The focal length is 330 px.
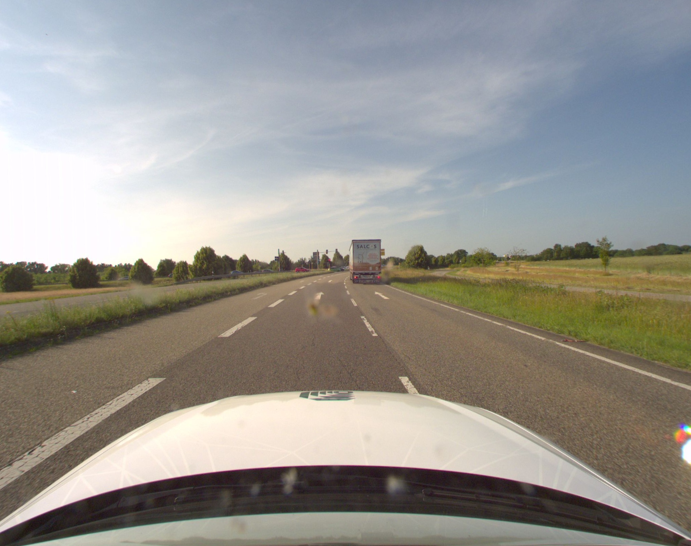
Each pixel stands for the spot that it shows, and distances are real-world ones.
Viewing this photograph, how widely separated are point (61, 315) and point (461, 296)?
15.4 m

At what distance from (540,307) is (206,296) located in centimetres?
1457

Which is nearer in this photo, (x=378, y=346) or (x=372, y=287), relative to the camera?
(x=378, y=346)

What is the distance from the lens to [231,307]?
1310 cm

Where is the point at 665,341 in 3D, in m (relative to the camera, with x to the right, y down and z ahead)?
(6.31, 1.33, 7.00)

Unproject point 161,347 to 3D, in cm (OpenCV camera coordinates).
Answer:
(-370, 147, 632)

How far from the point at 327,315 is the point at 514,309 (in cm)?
614

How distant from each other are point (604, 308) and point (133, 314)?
14659 millimetres

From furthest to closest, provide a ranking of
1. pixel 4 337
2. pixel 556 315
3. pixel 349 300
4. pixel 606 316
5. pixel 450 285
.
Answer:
pixel 450 285
pixel 349 300
pixel 556 315
pixel 606 316
pixel 4 337

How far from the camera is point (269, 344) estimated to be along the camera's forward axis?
6558mm

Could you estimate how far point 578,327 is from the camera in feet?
24.9

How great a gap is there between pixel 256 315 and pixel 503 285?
38.0 ft

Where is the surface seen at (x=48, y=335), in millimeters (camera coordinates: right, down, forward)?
(-6577, 1361, 6761)

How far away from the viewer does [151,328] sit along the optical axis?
27.6ft

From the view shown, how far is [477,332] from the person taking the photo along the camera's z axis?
7.97 meters

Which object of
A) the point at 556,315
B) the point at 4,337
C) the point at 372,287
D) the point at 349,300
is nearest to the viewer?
the point at 4,337

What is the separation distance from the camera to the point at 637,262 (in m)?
48.0

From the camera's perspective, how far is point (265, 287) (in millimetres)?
26172

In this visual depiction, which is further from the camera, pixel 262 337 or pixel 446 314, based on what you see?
pixel 446 314

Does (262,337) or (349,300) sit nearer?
(262,337)

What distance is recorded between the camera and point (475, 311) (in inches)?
451

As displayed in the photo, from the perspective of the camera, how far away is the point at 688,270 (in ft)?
115

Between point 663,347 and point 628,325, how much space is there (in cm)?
305
